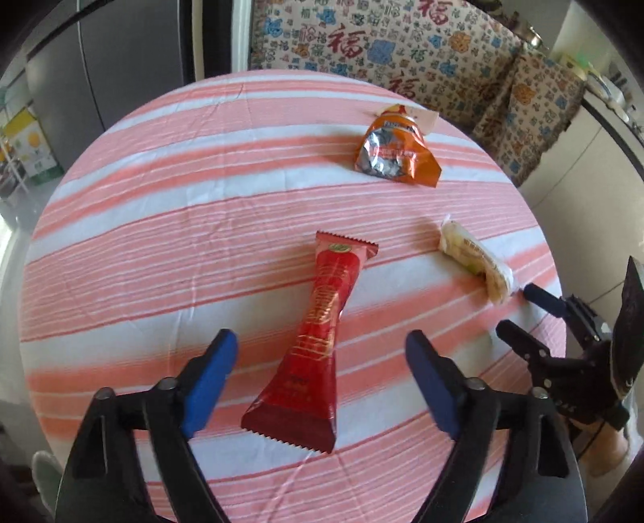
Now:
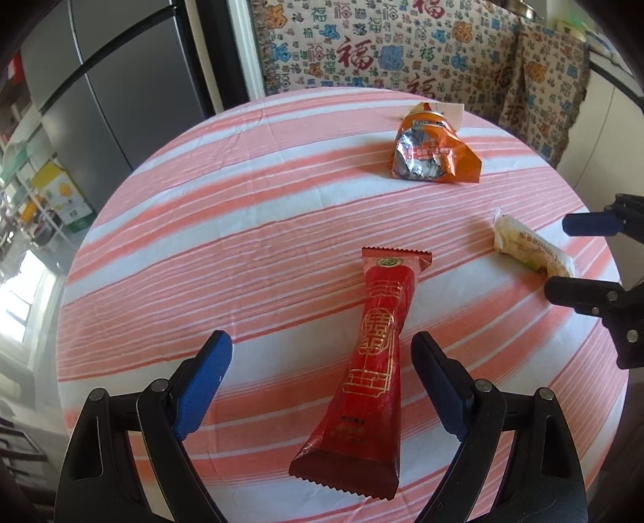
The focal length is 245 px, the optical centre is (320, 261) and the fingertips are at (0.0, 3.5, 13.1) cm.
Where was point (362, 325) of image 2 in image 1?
[310, 299]
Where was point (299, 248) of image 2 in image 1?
[260, 224]
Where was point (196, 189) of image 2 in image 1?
[169, 156]
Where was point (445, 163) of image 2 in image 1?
[406, 165]
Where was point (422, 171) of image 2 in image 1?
[383, 169]
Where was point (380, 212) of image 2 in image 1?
[337, 201]
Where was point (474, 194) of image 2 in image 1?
[429, 197]
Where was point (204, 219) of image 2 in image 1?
[173, 186]
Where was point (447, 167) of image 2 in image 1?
[408, 169]
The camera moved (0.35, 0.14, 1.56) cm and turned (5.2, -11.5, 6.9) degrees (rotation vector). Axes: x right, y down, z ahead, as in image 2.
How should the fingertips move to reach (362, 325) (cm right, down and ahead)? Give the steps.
Same point in image 1: (310, 299)
Lens distortion: small
With the camera's turn undone = (310, 299) rotated by (-5.2, 11.5, -6.9) degrees = (366, 321)
Parallax in x = 366 − 362 = 4 px, too small to triangulate
Depth ≈ 9.8 cm
Right of the camera = (x − centre x) × depth ÷ focal length = (362 − 320) × 9.8 ÷ 245 = 1.7 cm
Down from the camera = (y − centre y) × depth ÷ focal length = (325 − 261) × 9.8 ÷ 245 = 2.6 cm
From the fingertips = (right, down, depth) − fingertips = (1.7, 2.6, 9.8) − (0.0, 3.5, 13.1) = (1.7, -0.9, -3.3) cm
Between the fingers? maybe
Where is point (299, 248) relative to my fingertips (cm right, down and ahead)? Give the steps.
Same point in image 1: (260, 224)
Lens distortion: small
With the camera's turn undone = (260, 224) rotated by (-5.2, 11.5, -6.9) degrees = (308, 252)
Parallax in x = 308 − 299 = 9 px, too small to triangulate
Depth ≈ 15.2 cm
Right of the camera = (x − centre x) × depth ÷ focal length = (299 − 320) × 15.2 ÷ 245 = -1.3 cm
Down from the camera = (y − centre y) × depth ÷ focal length = (248 − 261) × 15.2 ÷ 245 = -0.8 cm
From the fingertips = (right, down, depth) − fingertips = (-1.3, -0.8, 15.2) − (0.0, 3.5, 13.1) = (-1.3, -4.3, 2.1) cm
Between the fingers? no
